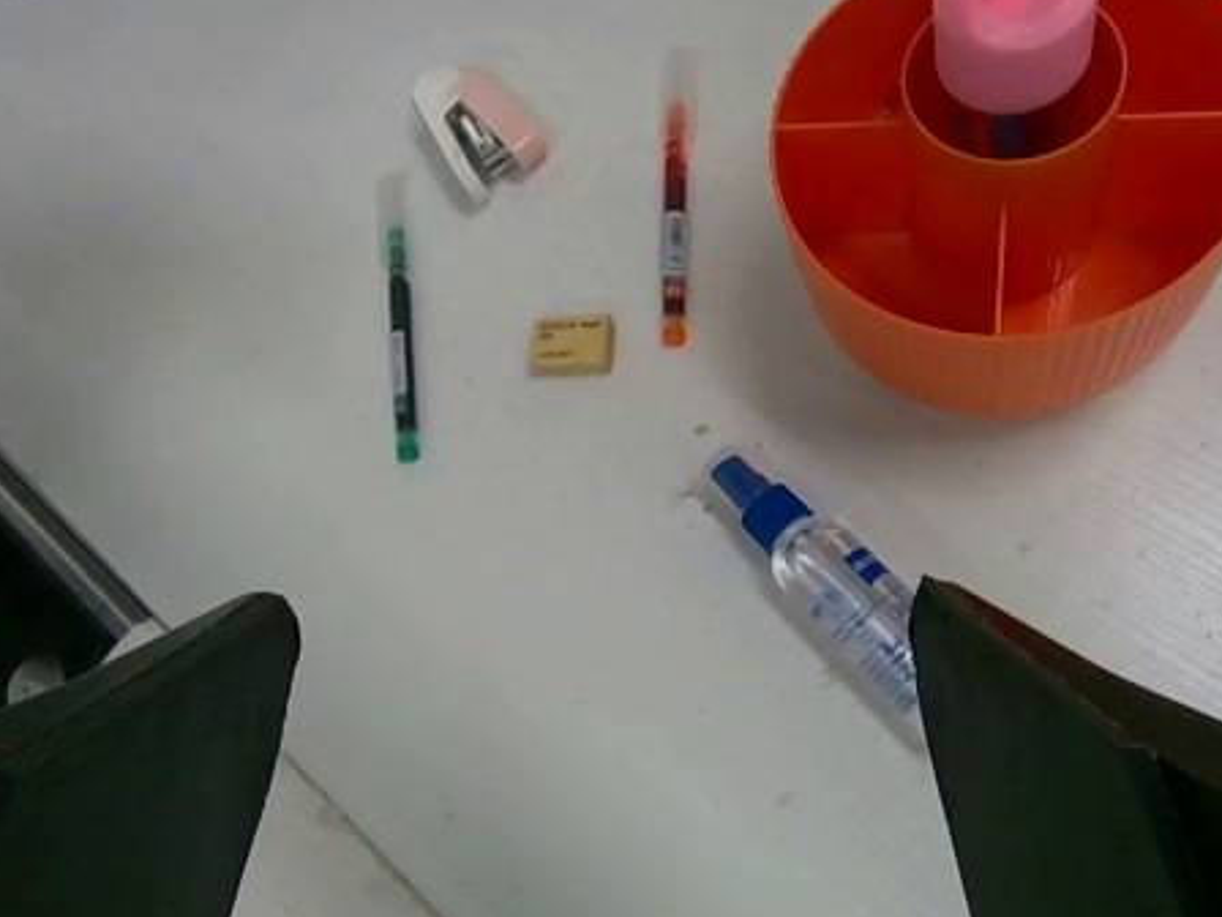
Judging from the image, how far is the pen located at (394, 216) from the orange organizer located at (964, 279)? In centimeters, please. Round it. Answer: 27 centimetres
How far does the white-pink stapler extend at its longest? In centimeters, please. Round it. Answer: 6 centimetres
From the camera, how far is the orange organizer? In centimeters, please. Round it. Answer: 36 centimetres
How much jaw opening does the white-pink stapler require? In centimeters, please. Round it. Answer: 4 centimetres
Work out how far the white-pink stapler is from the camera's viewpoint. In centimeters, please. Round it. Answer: 47 centimetres
